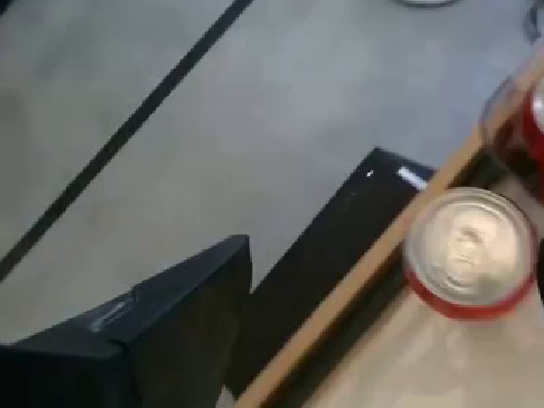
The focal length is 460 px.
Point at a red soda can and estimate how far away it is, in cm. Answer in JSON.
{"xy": [470, 249], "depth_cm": 20.6}
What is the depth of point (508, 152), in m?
0.238
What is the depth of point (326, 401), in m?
0.320
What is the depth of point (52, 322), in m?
1.453
